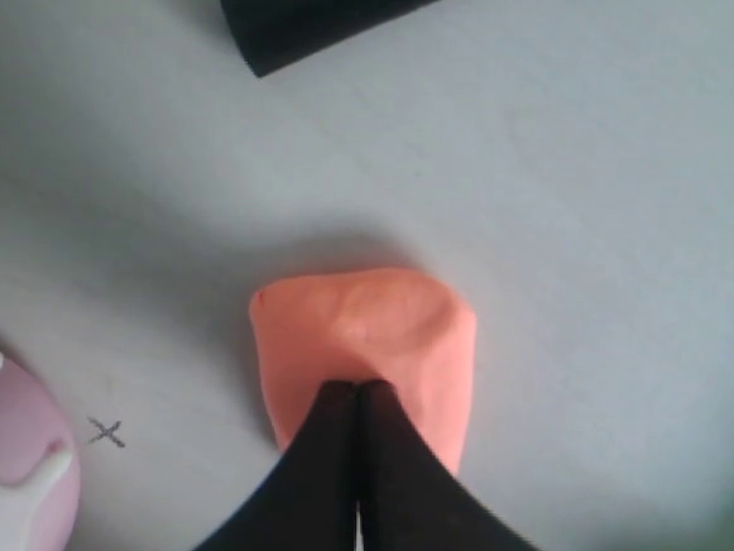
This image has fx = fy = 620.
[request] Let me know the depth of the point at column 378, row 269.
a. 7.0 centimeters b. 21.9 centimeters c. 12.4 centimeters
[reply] c. 12.4 centimeters
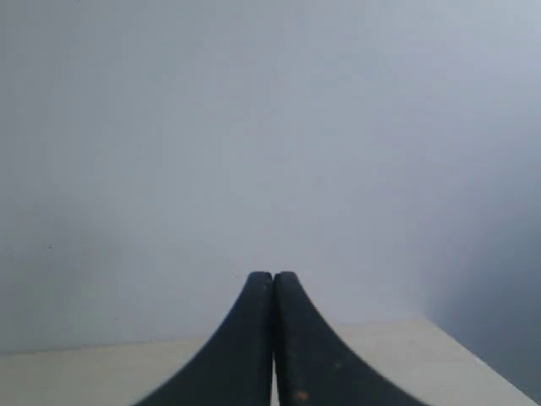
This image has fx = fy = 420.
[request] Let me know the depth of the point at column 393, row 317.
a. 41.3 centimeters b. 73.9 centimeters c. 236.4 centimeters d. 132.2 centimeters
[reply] b. 73.9 centimeters
